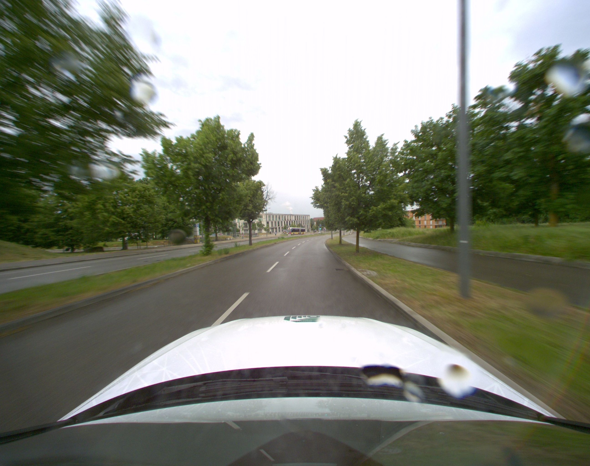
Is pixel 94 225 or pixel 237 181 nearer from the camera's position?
pixel 237 181

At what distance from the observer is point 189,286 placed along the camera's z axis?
6.54 metres

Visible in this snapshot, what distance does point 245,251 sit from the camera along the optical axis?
16.9m

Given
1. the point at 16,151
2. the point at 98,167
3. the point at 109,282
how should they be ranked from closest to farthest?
1. the point at 16,151
2. the point at 98,167
3. the point at 109,282

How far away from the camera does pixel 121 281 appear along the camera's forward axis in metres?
6.50

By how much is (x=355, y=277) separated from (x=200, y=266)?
684cm

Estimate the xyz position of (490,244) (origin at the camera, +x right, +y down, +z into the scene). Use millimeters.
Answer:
(8945, 565, 10306)

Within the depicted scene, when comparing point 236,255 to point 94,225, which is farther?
point 94,225

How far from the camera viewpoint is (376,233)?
29.8 meters

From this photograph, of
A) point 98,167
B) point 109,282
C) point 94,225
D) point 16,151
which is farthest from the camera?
point 94,225

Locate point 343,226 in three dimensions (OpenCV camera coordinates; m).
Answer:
(2.51, -0.30, 12.46)

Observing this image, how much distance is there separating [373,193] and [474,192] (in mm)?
6361

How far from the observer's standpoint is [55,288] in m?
6.03

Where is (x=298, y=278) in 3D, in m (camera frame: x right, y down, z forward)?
(-0.03, 1.53, 7.24)

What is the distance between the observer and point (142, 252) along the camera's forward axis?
19260 mm

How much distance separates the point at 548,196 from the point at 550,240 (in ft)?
11.9

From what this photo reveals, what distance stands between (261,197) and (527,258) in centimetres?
2055

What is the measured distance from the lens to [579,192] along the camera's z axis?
361 inches

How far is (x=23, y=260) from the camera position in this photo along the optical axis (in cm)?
1404

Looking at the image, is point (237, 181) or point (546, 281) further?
point (237, 181)

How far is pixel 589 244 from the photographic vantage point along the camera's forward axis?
645 cm

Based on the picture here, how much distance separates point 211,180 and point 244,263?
5.10 meters

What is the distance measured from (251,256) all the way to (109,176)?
949cm
